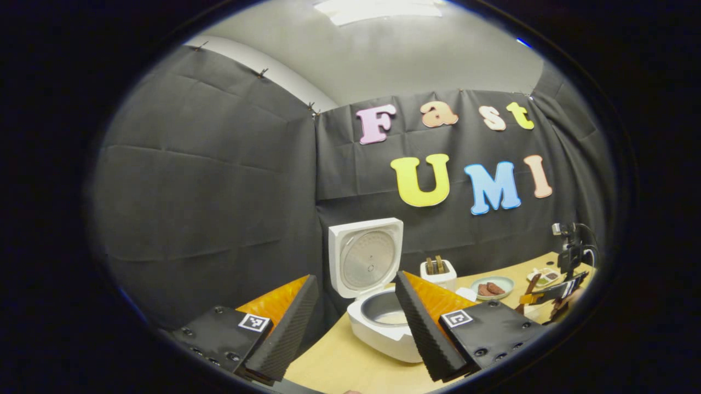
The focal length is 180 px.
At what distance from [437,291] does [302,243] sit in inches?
39.92

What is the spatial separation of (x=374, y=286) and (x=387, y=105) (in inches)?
52.40

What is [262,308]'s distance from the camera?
0.261ft

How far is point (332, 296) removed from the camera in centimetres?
106.0

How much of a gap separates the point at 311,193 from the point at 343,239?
82.5cm

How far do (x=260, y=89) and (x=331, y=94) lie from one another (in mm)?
2433

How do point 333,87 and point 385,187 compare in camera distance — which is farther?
point 333,87

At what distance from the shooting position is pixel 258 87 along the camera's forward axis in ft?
2.567

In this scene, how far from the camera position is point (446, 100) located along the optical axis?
3.151ft

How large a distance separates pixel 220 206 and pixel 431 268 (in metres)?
0.924

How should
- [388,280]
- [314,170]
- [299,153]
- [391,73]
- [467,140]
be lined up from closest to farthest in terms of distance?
[388,280] → [467,140] → [299,153] → [314,170] → [391,73]

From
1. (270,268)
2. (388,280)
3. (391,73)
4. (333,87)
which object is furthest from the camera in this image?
(333,87)

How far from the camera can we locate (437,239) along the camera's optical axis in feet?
2.892

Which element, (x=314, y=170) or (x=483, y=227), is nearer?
(x=483, y=227)

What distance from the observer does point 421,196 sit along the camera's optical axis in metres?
0.944

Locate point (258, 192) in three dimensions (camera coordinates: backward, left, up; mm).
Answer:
(-794, 471, 36)

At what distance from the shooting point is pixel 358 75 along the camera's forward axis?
2.181m

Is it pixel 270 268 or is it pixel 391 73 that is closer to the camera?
pixel 270 268

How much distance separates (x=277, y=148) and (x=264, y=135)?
13.2cm

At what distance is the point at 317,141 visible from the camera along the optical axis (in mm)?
1353

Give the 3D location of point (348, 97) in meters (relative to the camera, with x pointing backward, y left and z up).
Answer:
(-2.823, 0.056, 2.203)

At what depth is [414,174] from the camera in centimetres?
98.1

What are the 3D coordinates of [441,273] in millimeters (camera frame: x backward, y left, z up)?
(-582, -365, -342)
